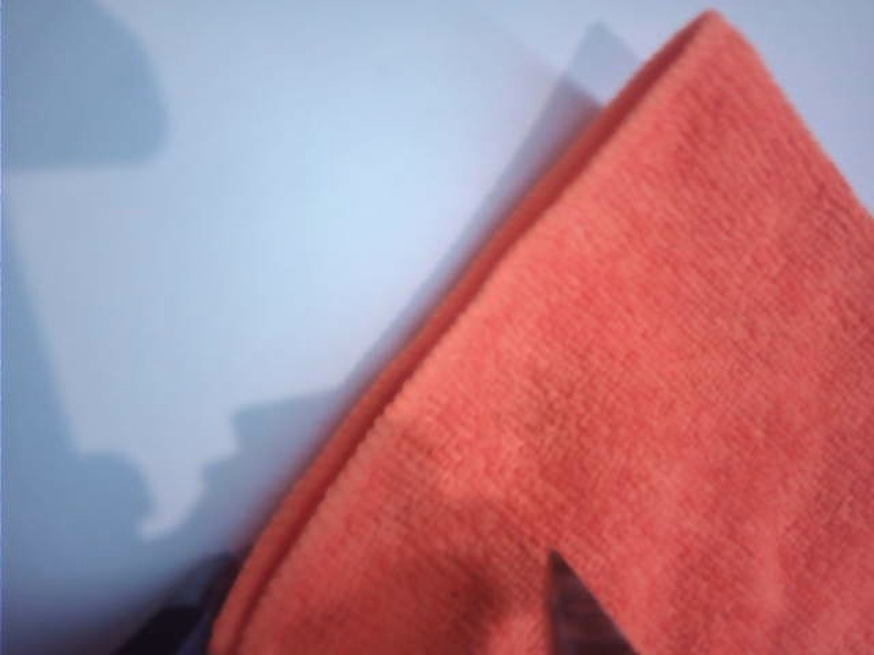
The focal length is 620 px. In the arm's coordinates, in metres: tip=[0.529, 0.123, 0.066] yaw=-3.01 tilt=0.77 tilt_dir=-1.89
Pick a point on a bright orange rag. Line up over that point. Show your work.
Bright orange rag: pixel (635, 395)
Spot straight below the gripper: (374, 567)
Offset right in the picture ≈ 0.050 m
Offset up in the picture ≈ 0.031 m
Picture right, in the arm's axes = (cos(yaw), sin(yaw)) = (cos(-3.01), sin(-3.01)) = (-0.991, -0.131)
Picture up, in the arm's axes = (-sin(yaw), cos(yaw)) = (0.131, -0.991)
Move = offset right · picture right + offset up · picture up = 0.050 · (-0.991, -0.131) + 0.031 · (0.131, -0.991) = (-0.045, -0.037) m
New position = tip + move = (0.529, 0.123) + (-0.045, -0.037) = (0.484, 0.086) m
Length of the move = √((-0.045)² + (-0.037)²) = 0.058 m
Lined up already (within 0.02 m)? 0.058 ≥ 0.02, so no
